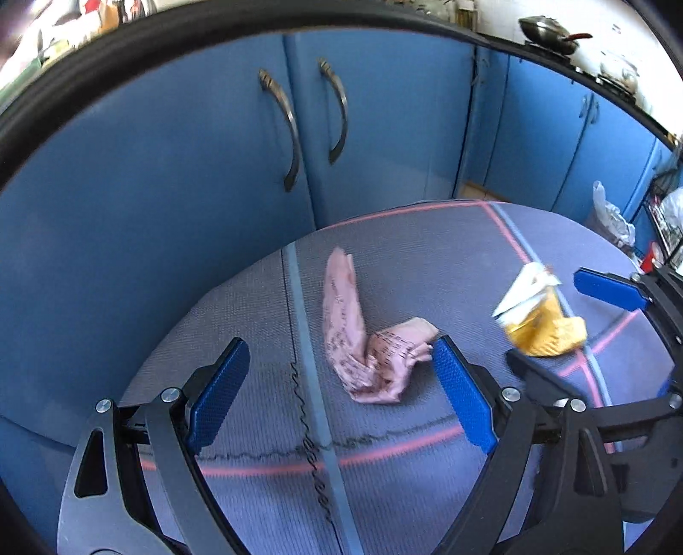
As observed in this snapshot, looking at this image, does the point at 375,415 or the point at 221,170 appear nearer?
the point at 375,415

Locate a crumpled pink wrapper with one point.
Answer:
(367, 342)

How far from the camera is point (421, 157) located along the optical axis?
48.4cm

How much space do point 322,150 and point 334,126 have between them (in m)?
0.028

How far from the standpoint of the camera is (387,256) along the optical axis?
0.168 meters

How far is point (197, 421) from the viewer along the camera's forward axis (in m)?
0.062

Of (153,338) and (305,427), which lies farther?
(153,338)

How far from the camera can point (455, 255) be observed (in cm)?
16.6

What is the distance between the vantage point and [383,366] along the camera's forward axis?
0.113 m

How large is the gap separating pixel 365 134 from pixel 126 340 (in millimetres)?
321

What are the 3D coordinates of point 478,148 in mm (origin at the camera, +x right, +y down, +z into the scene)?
(658, -600, 1033)

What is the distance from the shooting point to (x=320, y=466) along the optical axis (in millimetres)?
97

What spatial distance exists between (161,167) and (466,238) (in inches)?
8.28

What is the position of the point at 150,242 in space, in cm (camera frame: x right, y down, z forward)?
(-12.4, -2.1, 13.8)

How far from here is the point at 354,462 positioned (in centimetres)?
9.8

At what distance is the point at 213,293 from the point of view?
0.160 metres

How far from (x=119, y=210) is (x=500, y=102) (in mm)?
1267

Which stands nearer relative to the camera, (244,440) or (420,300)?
(244,440)
